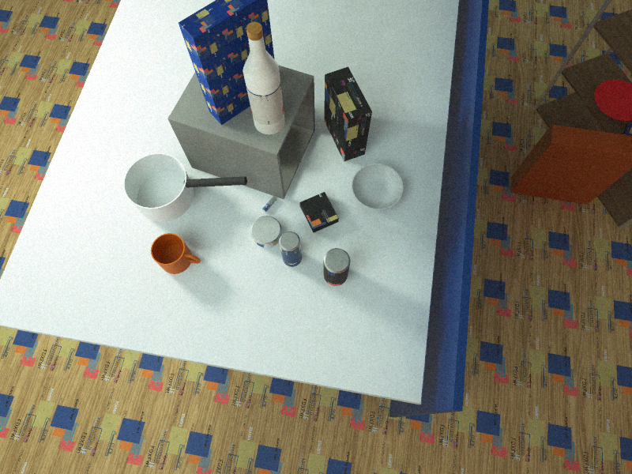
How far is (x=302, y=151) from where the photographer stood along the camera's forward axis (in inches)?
56.19

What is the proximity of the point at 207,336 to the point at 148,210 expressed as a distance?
1.213 ft

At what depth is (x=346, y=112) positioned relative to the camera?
48.62 inches

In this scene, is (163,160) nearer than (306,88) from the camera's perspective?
No

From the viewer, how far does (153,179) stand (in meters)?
1.404

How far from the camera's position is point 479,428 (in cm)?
195.0

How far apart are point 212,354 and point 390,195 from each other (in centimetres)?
65.1

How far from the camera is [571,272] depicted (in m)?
2.185

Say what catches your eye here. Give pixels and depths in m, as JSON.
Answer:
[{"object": "bowl", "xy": [377, 186], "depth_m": 1.391}, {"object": "can", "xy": [291, 249], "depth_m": 1.185}, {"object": "bottle", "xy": [263, 84], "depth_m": 1.002}]

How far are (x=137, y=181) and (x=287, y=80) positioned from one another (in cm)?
51.8

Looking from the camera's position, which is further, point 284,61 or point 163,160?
point 284,61

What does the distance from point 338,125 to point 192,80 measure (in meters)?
0.403

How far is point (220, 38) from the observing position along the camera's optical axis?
96.6 cm

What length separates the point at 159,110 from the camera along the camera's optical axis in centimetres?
149.6

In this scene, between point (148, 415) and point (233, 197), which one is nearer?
point (233, 197)

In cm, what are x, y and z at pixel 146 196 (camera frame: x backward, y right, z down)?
(-138.5, -48.8, -11.7)

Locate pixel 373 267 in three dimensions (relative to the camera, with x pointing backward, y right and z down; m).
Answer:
(-1.306, 0.156, 0.083)

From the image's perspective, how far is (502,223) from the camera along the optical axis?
7.465 ft
